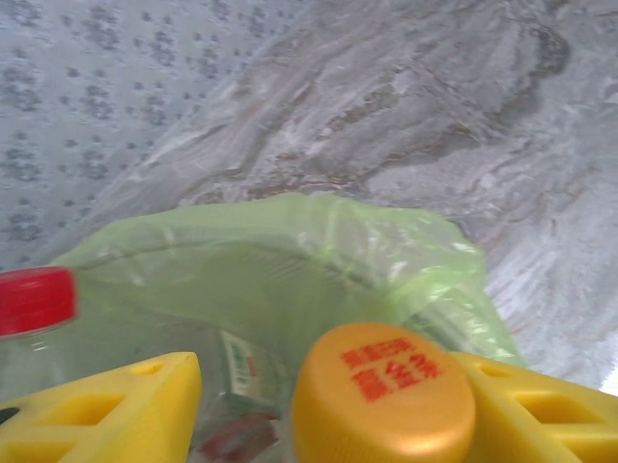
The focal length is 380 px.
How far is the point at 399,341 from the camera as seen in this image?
0.079 meters

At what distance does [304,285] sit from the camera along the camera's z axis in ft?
0.498

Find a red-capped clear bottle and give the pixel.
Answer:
(33, 301)

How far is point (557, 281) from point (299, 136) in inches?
14.51

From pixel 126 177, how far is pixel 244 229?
1.537 ft

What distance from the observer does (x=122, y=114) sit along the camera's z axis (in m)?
0.512

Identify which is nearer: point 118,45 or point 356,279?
point 356,279

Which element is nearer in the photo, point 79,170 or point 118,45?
point 118,45

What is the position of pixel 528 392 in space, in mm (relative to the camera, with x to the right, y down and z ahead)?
(40, 30, 69)

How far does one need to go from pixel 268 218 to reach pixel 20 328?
96mm

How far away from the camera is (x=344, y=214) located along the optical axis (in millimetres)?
146

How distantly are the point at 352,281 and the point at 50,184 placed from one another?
496 mm

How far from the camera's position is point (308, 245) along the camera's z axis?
0.142 meters

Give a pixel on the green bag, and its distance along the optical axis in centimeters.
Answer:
[290, 245], 14.4 centimeters

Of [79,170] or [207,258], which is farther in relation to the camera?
[79,170]

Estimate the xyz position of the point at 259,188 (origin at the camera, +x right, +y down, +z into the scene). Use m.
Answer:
(-0.073, -0.058, 0.508)

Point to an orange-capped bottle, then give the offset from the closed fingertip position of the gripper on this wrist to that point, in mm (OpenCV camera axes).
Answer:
[385,395], offset (11, -7, -28)

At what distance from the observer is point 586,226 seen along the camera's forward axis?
0.433 metres

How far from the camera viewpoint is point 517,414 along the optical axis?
0.204 feet

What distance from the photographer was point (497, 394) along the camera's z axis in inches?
2.69
